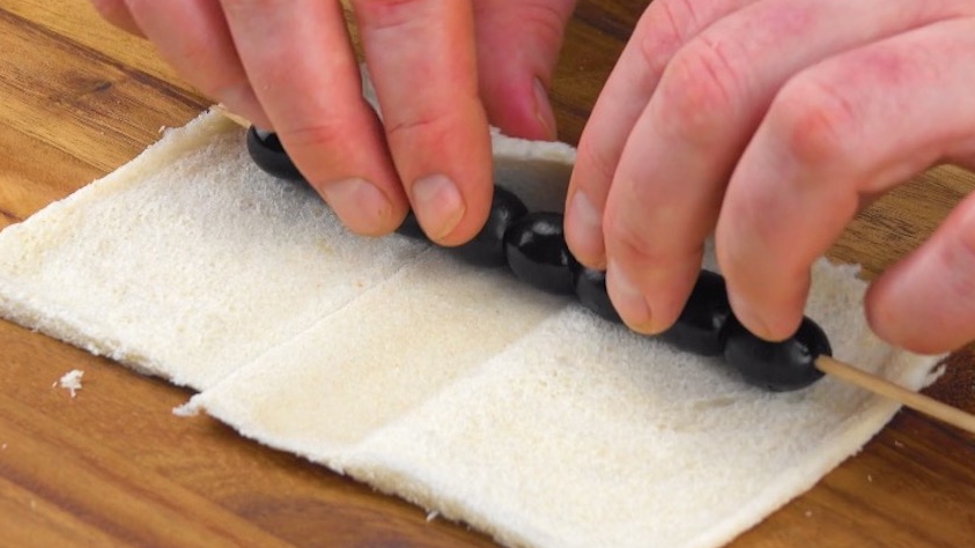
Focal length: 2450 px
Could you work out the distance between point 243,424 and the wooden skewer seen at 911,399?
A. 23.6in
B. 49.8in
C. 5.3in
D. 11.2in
C. 5.3in
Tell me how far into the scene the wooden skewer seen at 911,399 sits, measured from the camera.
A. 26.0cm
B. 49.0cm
B. 49.0cm
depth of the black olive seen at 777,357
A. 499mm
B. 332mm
A. 499mm
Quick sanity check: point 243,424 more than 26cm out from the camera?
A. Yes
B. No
A. Yes
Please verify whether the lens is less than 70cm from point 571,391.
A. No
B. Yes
B. Yes
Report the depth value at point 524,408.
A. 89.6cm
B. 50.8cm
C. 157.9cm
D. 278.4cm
B. 50.8cm
